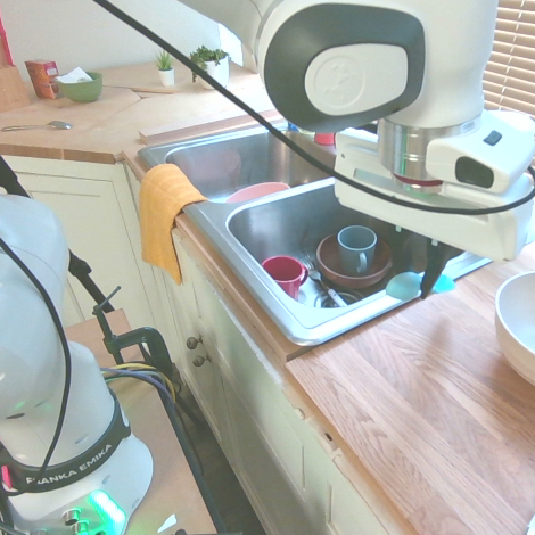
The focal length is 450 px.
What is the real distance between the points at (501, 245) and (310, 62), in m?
0.224
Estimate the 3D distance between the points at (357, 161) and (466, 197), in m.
0.114
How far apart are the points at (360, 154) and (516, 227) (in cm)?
15.9
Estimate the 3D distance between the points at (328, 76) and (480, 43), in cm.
11.4
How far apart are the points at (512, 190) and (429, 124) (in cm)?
8.5
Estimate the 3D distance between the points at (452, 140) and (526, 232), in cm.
10.7
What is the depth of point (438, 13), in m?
0.295
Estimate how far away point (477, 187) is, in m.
0.363
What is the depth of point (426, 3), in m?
0.291
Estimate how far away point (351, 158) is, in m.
0.450
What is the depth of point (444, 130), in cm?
34.8
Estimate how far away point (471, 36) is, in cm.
30.7
